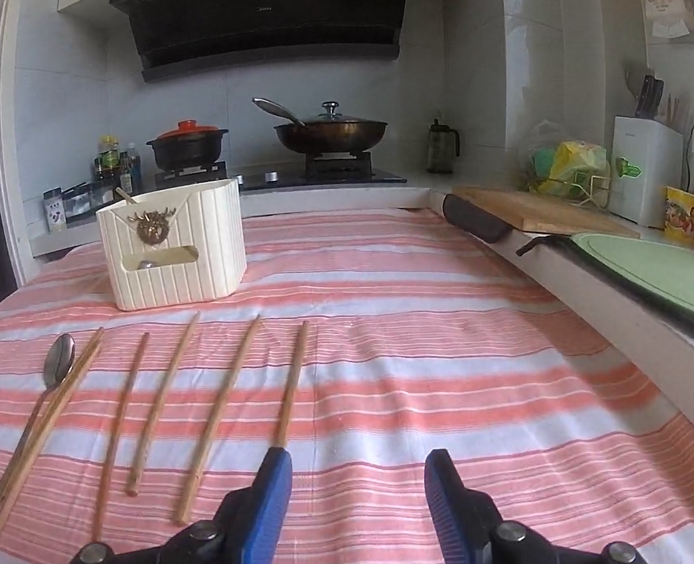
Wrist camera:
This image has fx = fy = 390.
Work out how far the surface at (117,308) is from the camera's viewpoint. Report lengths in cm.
roughly 41.7 cm
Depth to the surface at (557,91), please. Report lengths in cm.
roughly 84.8 cm
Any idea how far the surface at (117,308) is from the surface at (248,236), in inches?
roughly 11.9 in
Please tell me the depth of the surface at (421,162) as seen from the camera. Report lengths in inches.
roughly 54.0 in
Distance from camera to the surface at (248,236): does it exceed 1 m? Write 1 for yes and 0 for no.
0
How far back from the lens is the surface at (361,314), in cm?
roughly 36.6 cm
